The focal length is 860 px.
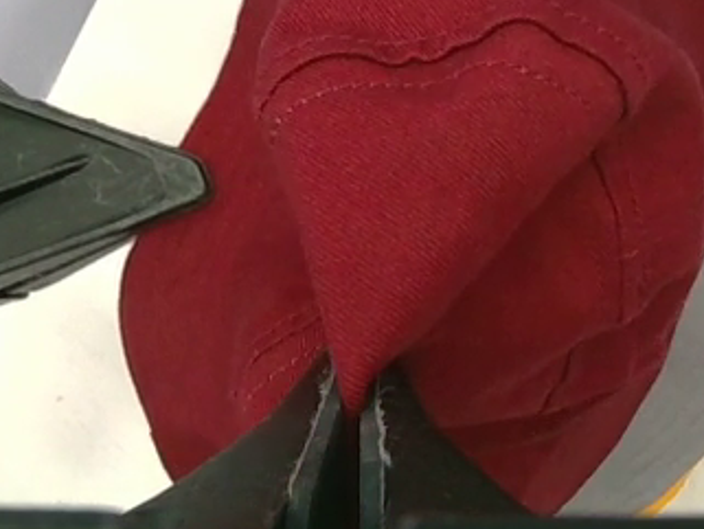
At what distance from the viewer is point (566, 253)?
0.144 meters

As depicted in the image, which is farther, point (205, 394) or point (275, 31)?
point (205, 394)

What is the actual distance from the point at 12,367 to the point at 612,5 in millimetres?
608

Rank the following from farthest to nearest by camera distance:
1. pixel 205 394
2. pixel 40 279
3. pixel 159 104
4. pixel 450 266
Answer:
pixel 159 104, pixel 40 279, pixel 205 394, pixel 450 266

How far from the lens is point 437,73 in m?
0.134

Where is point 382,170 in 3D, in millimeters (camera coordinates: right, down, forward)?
(5, -14, 128)

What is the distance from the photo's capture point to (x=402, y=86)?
134 millimetres

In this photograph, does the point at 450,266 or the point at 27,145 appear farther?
the point at 27,145

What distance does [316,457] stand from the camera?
3.78 inches

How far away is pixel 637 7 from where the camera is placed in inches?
6.38

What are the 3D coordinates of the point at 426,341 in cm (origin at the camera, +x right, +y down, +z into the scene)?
(1.2, 1.2, 13.6)

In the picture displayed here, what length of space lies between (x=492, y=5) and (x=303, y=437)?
0.078 m

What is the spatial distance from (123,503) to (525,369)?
495mm

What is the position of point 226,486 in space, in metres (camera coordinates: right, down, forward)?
(-0.012, 0.022, 0.087)

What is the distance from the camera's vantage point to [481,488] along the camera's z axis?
8.6 centimetres

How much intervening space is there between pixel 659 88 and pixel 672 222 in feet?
0.078

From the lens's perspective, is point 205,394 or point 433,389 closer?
point 433,389

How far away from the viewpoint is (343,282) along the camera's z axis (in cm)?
12.4

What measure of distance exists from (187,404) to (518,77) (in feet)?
0.534

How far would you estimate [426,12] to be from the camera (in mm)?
138

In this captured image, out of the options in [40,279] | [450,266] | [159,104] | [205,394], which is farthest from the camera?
[159,104]

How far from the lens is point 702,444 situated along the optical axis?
0.321m

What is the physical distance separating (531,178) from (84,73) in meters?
0.609
